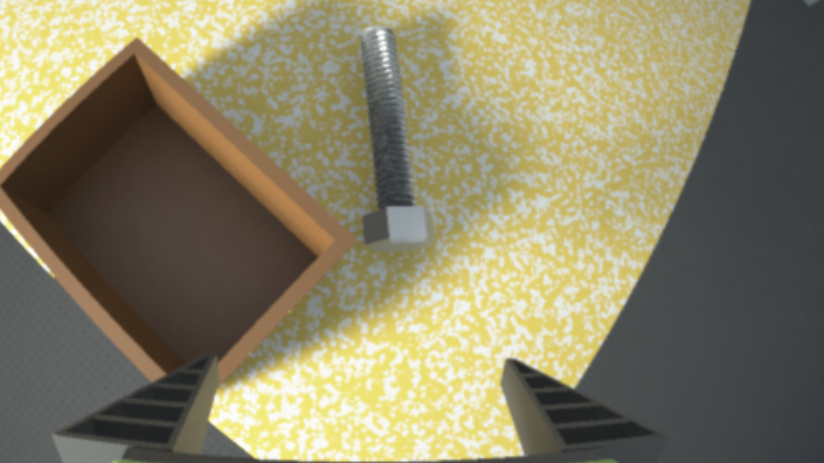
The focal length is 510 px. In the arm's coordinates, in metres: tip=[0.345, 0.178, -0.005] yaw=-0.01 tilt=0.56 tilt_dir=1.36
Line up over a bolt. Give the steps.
Bolt: pixel (390, 151)
Where the gripper would land: (332, 359)
Error right in the image ~ 0.024 m
Error up in the image ~ 0.103 m
Image right, in the arm's axes = (cos(yaw), sin(yaw)) = (cos(-0.01), sin(-0.01)) = (1.000, -0.010)
Image up, in the arm's axes = (-sin(yaw), cos(yaw)) = (0.010, 1.000)
Move = error right * image right + error up * image up = 0.024 * (1.000, -0.010) + 0.103 * (0.010, 1.000) = (0.025, 0.103) m
New position = tip + move = (0.345, 0.178) + (0.025, 0.103) = (0.370, 0.281) m
Distance to move = sqrt(0.025**2 + 0.103**2) = 0.106 m
Lined up already (within 0.02 m)? 0.106 >= 0.02, so no
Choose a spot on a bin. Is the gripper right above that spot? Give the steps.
Bin: pixel (165, 219)
Where the gripper would land: (332, 359)
Error right in the image ~ -0.088 m
Error up in the image ~ 0.068 m
Image right, in the arm's axes = (cos(yaw), sin(yaw)) = (cos(-0.01), sin(-0.01)) = (1.000, -0.010)
Image up, in the arm's axes = (-sin(yaw), cos(yaw)) = (0.010, 1.000)
Move = error right * image right + error up * image up = -0.088 * (1.000, -0.010) + 0.068 * (0.010, 1.000) = (-0.087, 0.069) m
New position = tip + move = (0.345, 0.178) + (-0.087, 0.069) = (0.258, 0.247) m
Distance to move = sqrt((-0.087)**2 + 0.069**2) = 0.111 m
Lined up (within 0.02 m)? 0.111 >= 0.02, so no
